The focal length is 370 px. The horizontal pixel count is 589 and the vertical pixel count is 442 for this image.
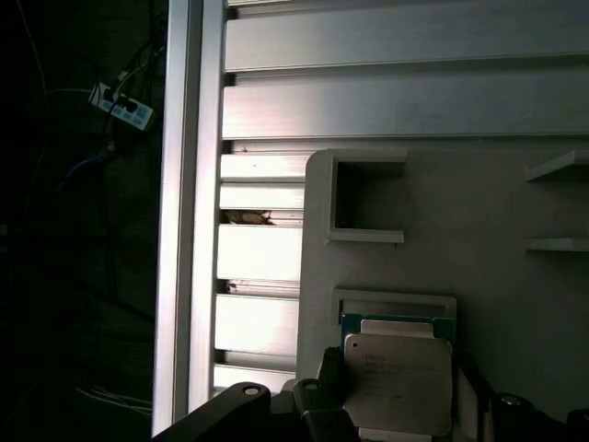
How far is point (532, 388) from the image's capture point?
16.2cm

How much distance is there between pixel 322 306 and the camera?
0.185m

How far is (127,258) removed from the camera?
104.7 cm

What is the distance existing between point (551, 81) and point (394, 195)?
9.0 centimetres

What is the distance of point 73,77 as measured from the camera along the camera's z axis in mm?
1107

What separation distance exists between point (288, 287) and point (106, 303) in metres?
1.035

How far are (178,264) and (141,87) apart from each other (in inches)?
39.82

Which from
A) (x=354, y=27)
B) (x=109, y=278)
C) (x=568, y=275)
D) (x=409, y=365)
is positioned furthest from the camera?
(x=109, y=278)

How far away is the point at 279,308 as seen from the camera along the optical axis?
19.8cm

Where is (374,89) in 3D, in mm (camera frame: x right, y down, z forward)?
(43, -72, 190)

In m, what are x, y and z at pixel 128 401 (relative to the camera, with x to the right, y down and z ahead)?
(-0.471, 0.498, 1.036)

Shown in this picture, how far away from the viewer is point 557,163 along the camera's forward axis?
0.144 metres

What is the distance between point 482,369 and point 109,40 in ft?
4.192

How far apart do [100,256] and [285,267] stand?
1038 millimetres

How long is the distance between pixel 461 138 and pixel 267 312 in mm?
134

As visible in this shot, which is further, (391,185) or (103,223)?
(103,223)

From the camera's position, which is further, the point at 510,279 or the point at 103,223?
the point at 103,223

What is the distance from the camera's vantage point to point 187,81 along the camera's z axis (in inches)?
8.27

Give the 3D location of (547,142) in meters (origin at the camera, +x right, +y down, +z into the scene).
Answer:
(0.122, -0.041, 0.172)

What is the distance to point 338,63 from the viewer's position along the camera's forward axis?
195 mm

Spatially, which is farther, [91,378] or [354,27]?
[91,378]

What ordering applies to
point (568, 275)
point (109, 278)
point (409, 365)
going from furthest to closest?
point (109, 278)
point (568, 275)
point (409, 365)

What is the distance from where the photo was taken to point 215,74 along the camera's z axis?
0.208m
